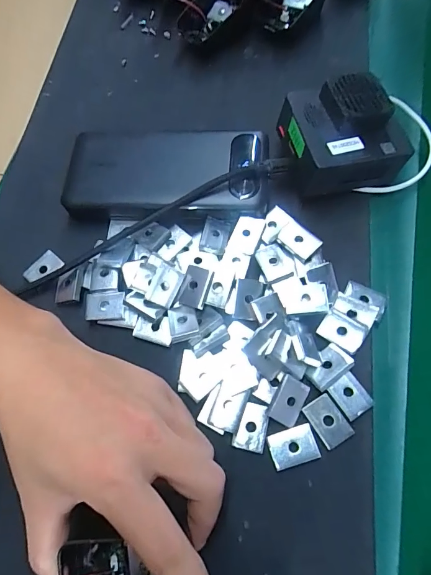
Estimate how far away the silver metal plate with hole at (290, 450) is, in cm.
22.7
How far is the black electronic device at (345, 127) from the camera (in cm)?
27.4
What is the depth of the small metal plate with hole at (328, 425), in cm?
22.9
